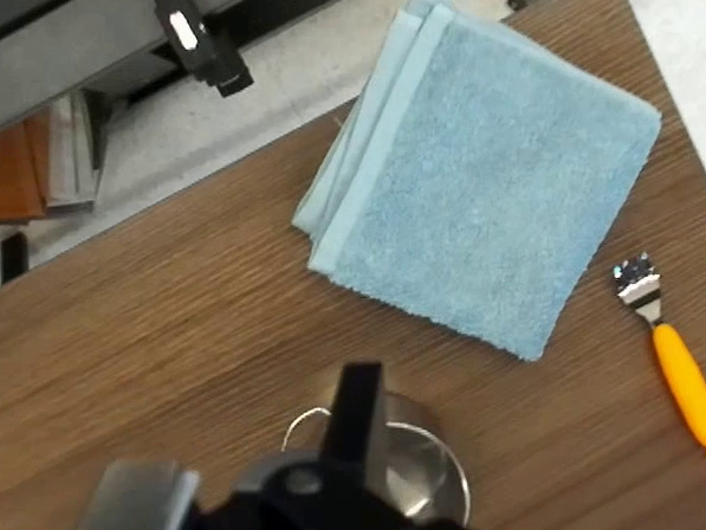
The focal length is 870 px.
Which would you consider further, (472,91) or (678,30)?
(678,30)

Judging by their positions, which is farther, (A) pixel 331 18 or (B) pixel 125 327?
(A) pixel 331 18

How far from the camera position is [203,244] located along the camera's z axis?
0.539 m

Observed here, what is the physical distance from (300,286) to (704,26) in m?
1.017

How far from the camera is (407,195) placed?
1.693 feet

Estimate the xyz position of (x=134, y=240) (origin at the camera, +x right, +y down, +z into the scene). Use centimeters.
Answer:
(-12.7, -1.4, 53.9)

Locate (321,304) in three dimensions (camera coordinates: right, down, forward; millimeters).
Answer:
(-18, 24, 536)

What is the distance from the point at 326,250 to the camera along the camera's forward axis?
0.504 meters

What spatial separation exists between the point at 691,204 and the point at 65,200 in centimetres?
90.0

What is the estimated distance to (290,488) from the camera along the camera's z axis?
0.370 feet

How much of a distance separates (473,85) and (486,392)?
189mm

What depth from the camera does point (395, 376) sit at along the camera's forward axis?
21.31 inches

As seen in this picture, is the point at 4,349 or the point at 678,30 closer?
the point at 4,349

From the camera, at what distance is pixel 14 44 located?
0.506m

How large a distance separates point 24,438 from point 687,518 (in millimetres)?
424

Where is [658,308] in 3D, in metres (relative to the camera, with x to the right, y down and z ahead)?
(0.193, 0.027, 0.530)

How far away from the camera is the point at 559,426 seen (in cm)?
54.3

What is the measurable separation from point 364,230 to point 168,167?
89.0 centimetres

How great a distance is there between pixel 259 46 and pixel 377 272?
0.892 meters

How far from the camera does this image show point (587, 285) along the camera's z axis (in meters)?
0.532

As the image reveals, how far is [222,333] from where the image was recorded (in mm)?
540
